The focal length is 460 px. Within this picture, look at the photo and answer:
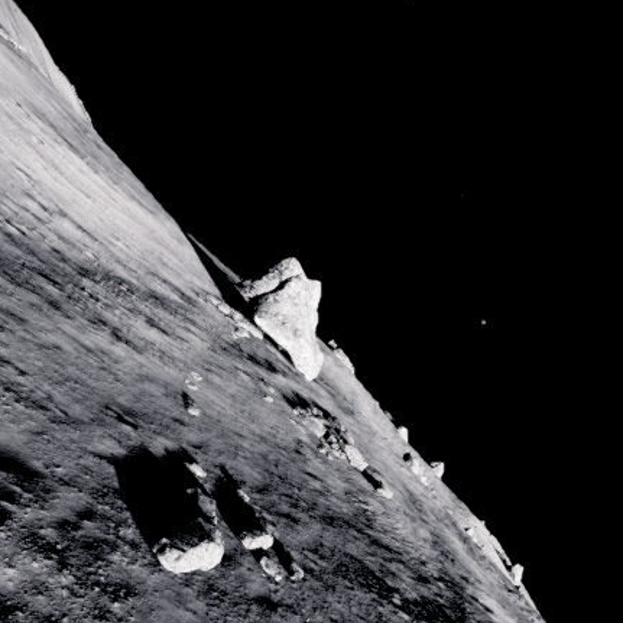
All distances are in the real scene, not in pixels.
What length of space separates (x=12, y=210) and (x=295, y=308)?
1891 cm

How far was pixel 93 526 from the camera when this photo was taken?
7.06 m

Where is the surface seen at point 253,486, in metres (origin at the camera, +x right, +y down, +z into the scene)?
(-1.72, 5.02, 13.08)

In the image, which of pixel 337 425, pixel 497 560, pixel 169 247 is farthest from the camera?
pixel 497 560

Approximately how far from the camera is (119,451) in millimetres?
9572

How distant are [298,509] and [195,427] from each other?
397cm

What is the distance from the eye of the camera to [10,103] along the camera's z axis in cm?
2690

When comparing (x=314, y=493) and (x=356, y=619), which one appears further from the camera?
(x=314, y=493)

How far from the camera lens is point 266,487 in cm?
1362

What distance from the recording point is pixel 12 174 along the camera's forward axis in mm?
19978

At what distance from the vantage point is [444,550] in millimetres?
22201

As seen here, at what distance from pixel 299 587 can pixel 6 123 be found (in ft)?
89.0

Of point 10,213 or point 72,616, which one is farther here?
point 10,213

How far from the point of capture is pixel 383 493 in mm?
21145

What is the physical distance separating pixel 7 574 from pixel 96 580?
51.1 inches

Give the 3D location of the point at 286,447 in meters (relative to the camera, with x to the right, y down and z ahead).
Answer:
(-1.06, 5.36, 18.10)

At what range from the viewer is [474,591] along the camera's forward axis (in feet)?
66.9

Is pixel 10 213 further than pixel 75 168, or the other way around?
pixel 75 168

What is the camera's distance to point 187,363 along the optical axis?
1808cm

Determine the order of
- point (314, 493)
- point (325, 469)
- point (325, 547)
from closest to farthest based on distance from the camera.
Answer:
point (325, 547), point (314, 493), point (325, 469)

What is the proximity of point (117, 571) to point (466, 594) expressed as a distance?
16966 mm

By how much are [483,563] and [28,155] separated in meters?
37.1

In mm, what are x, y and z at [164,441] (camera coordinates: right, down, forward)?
(-3823, 3346, 11477)
